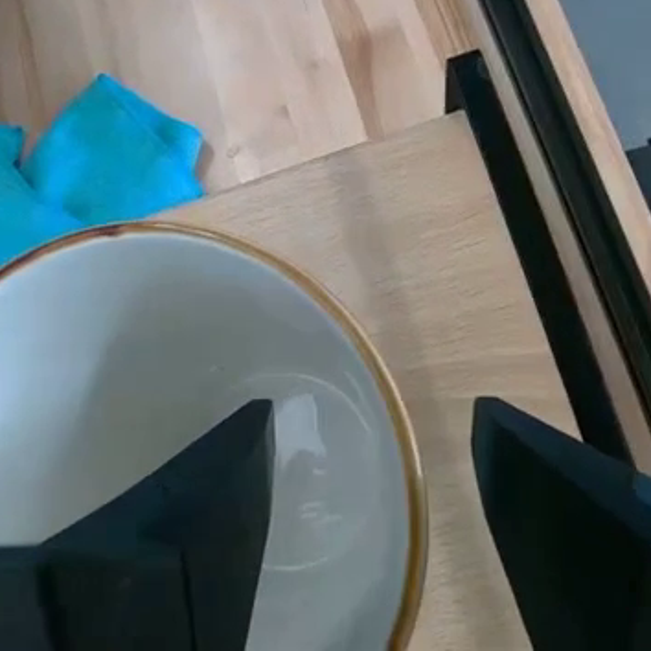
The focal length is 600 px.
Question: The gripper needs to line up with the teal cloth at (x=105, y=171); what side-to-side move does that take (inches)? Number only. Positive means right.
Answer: -5.9

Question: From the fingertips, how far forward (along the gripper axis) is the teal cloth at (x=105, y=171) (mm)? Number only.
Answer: 296

